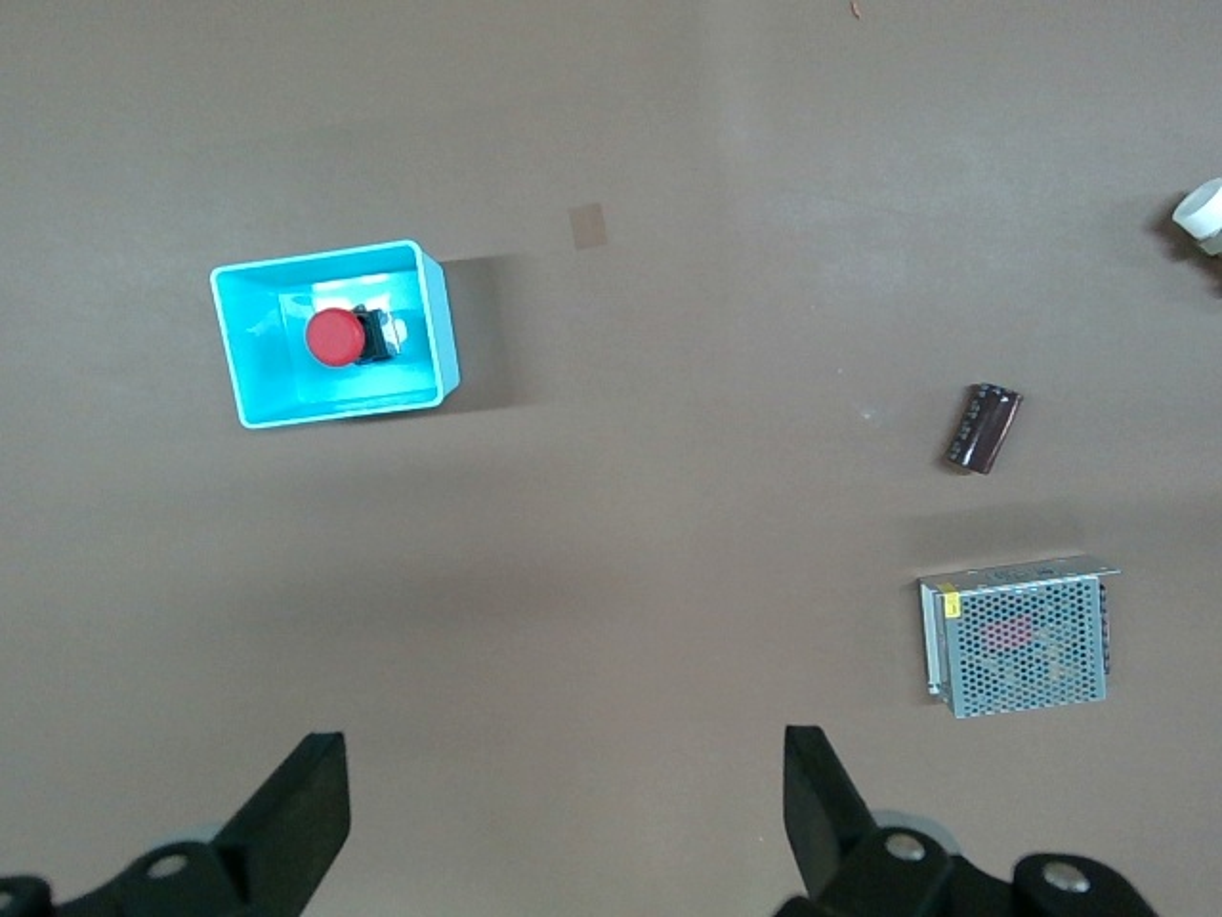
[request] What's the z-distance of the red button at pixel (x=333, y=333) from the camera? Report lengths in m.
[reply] I'd say 0.48m.
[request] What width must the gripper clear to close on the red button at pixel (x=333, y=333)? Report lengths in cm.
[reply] Somewhere near 4cm.
